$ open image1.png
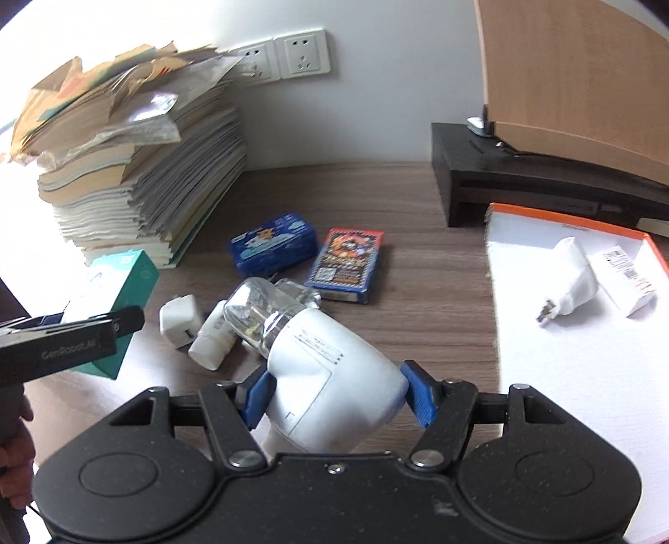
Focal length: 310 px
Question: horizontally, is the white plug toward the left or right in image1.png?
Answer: right

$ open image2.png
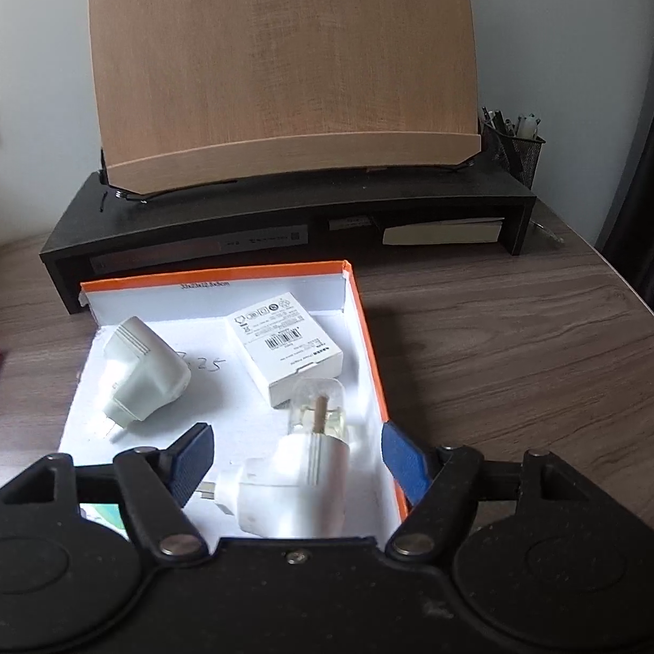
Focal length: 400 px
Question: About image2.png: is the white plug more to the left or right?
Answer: left

